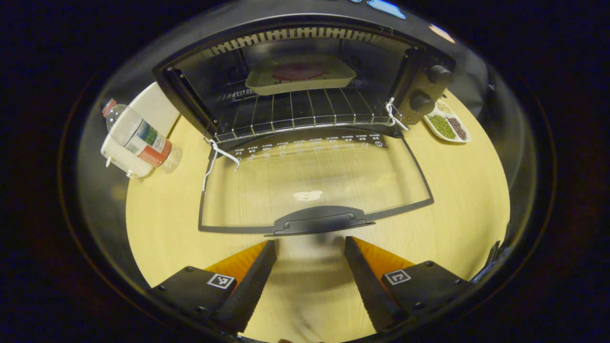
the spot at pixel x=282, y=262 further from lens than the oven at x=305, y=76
No.
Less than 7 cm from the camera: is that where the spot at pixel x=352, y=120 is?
No.
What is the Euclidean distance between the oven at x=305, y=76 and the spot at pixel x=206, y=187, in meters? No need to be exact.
0.24 m.
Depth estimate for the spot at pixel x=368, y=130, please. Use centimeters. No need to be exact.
19 cm.
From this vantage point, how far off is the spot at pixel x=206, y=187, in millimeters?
194 mm.
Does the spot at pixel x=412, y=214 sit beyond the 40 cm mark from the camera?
No.
